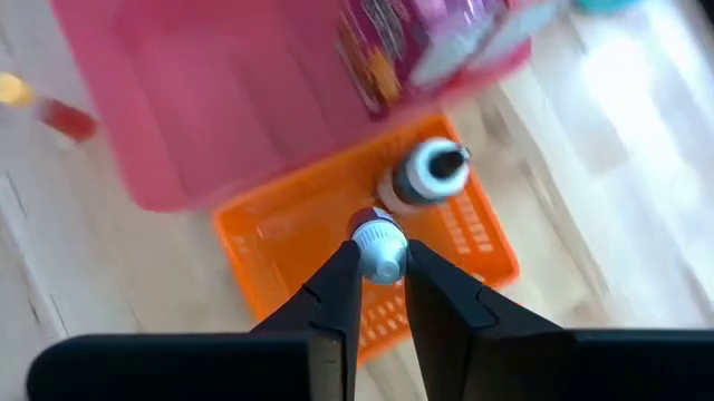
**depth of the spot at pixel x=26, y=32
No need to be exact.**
Maybe 25 centimetres.

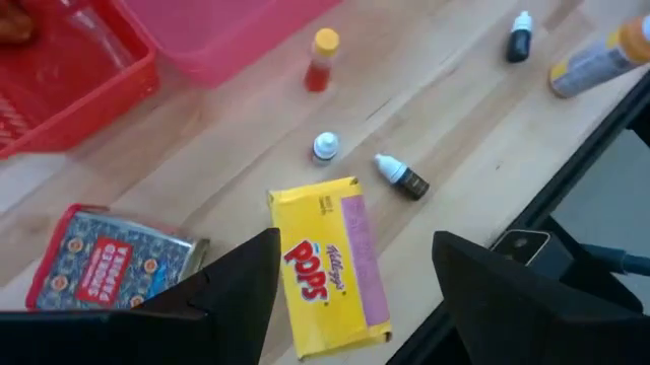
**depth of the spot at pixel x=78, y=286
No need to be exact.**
Maybe 19 centimetres.

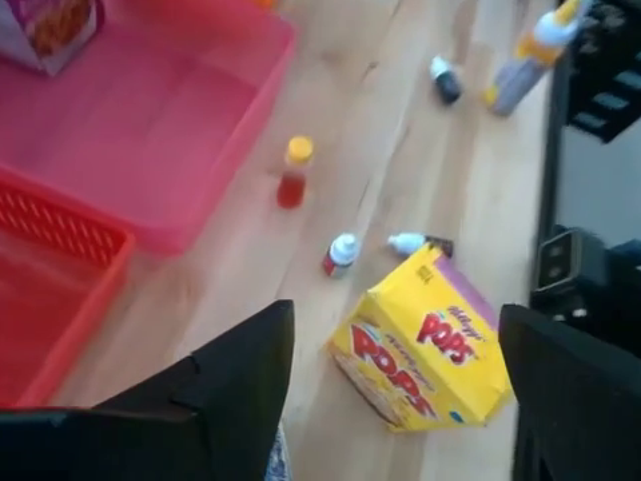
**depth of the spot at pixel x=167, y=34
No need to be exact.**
Maybe 36 centimetres.

